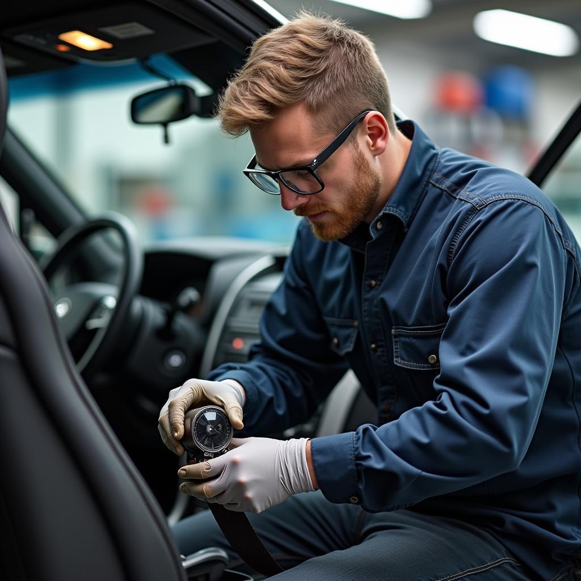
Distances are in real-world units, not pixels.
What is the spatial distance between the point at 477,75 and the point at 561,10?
343 cm

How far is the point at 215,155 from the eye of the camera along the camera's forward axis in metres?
13.0

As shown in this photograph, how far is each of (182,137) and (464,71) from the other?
6031 mm

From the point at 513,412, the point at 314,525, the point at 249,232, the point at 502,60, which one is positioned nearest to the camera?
the point at 513,412

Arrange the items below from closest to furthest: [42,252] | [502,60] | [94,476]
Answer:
[94,476]
[42,252]
[502,60]

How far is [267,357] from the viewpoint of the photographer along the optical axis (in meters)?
1.74

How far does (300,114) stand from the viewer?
133cm

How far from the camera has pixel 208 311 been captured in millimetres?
2410

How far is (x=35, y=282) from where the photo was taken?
886 mm

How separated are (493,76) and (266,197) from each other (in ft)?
18.9

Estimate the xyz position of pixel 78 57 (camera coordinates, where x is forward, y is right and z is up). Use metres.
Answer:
(1.91, -0.54, 0.60)

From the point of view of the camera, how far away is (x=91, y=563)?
89cm

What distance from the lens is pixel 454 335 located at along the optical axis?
3.98ft

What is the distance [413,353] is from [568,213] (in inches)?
484

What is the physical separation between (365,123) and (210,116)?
24.9 inches

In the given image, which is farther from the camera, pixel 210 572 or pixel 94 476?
pixel 210 572

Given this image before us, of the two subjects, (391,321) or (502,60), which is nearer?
(391,321)

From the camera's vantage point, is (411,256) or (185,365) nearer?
(411,256)

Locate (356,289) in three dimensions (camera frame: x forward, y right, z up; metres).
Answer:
(1.55, 0.14, 0.00)

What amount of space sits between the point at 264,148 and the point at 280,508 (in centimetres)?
78

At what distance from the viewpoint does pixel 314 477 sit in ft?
3.99

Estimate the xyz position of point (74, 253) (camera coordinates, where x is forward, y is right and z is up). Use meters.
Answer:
(2.67, -0.77, 0.13)

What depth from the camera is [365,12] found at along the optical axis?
1125cm
